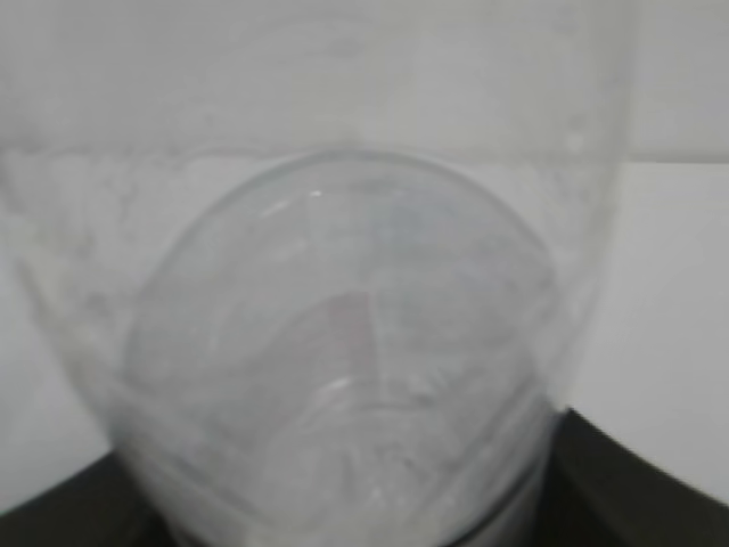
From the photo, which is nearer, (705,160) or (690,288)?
(690,288)

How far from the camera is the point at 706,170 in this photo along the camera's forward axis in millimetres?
451

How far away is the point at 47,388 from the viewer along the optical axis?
323 millimetres

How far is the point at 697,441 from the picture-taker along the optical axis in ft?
0.863

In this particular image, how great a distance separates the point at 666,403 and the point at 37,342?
0.365m

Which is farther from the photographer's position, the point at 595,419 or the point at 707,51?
the point at 707,51

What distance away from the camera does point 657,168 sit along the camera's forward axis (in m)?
0.459

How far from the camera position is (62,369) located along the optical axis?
0.332m

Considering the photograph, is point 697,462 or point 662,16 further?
point 662,16

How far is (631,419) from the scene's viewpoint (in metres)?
0.277

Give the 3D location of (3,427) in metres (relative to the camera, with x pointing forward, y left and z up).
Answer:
(0.303, 0.195, -0.094)

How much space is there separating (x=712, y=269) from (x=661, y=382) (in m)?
0.108

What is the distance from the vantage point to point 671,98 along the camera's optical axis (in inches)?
17.52

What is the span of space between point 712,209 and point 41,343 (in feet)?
1.526

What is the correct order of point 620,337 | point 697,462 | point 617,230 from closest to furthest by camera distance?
1. point 697,462
2. point 620,337
3. point 617,230

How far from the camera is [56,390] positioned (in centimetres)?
32.2

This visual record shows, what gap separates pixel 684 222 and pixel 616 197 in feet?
0.165

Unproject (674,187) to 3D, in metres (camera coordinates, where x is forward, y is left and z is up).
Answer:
(0.435, -0.238, 0.051)

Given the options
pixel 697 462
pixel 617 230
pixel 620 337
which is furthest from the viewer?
pixel 617 230

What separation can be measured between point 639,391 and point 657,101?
0.868 ft

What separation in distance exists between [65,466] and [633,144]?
0.466 m

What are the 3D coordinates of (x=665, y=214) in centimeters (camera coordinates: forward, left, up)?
(40.8, -21.6, 2.8)

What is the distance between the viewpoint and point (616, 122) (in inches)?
18.10
